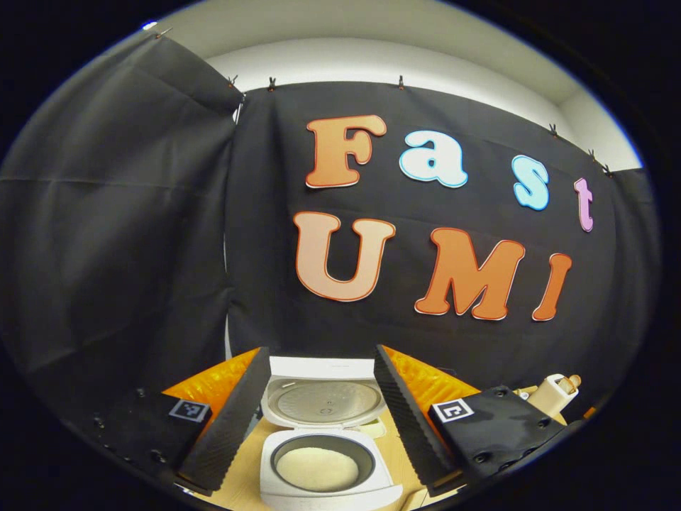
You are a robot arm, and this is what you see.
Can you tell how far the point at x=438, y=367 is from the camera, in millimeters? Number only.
685

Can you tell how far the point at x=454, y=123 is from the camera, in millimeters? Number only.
618

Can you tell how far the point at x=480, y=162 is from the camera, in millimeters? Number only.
614

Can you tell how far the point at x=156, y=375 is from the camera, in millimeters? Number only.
424

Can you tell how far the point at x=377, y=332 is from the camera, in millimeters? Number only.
729

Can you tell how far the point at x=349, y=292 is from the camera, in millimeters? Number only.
737

